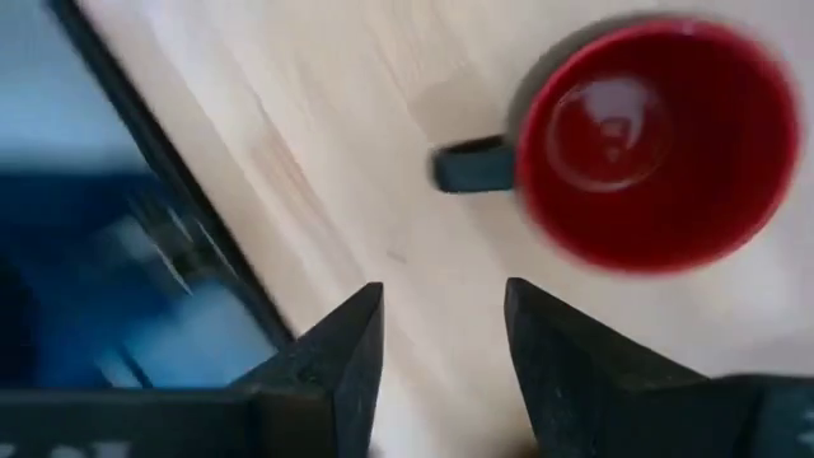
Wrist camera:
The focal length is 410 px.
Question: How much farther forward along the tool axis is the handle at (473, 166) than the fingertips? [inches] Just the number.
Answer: 5.8

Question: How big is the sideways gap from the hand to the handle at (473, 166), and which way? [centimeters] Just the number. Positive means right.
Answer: 2.8

